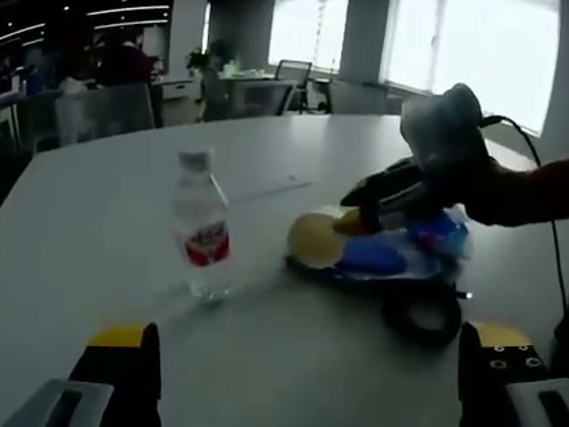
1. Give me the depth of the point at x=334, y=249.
33.7 cm
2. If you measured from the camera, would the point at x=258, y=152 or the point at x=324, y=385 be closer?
the point at x=324, y=385
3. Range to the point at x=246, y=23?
437.6 cm
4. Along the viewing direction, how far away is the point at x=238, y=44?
476.0 cm
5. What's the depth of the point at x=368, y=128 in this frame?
94.9 cm
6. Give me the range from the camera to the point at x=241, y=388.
22.8 cm
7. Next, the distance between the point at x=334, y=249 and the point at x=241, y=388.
19.5 cm
